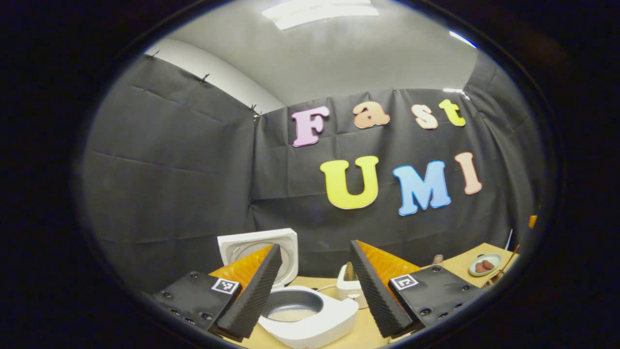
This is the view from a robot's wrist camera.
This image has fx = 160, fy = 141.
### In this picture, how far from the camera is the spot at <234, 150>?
102.7 centimetres from the camera.

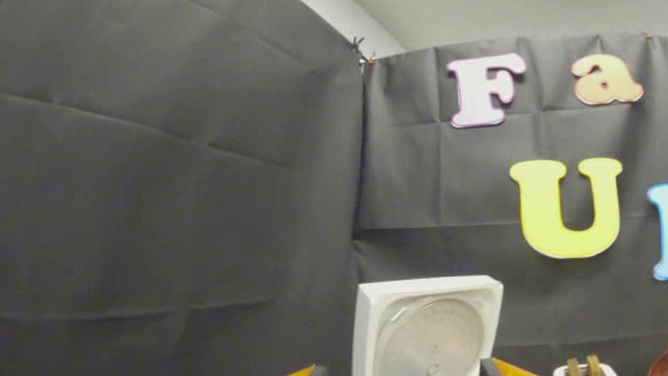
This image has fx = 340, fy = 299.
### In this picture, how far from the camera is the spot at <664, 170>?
67.2 centimetres from the camera.

